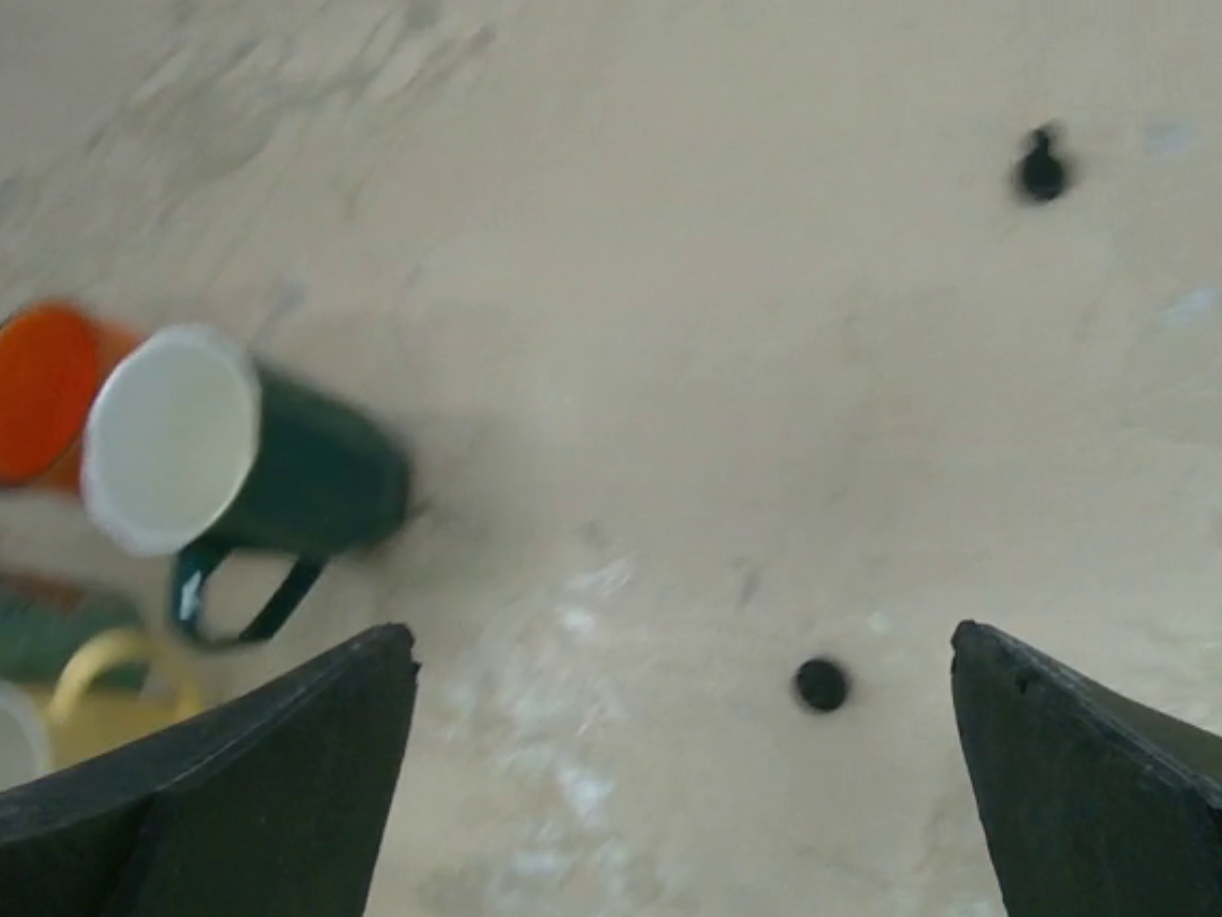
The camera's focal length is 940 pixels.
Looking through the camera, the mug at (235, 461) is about 34.2 cm away.
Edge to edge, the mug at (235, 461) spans 9.3 cm.
